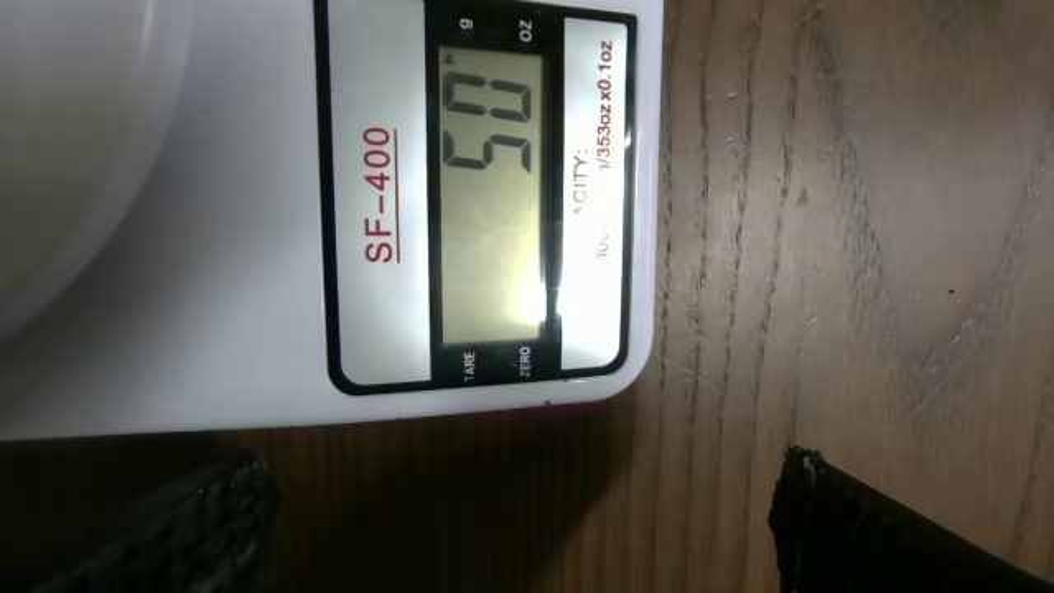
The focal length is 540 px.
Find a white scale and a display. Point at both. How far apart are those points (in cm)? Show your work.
White scale: at (374, 262), depth ≈ 9.1 cm
Display: at (488, 79), depth ≈ 9.3 cm
Gap across the image ≈ 3.7 cm
Depth gap = 9.3 − 9.1 = 0.2 cm
Total distance = √(gap across the image² + depth gap²) = √(3.7² + 0.2²) = 3.7 cm
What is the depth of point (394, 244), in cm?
9.2
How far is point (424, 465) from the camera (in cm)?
11.9
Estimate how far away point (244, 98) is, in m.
0.08
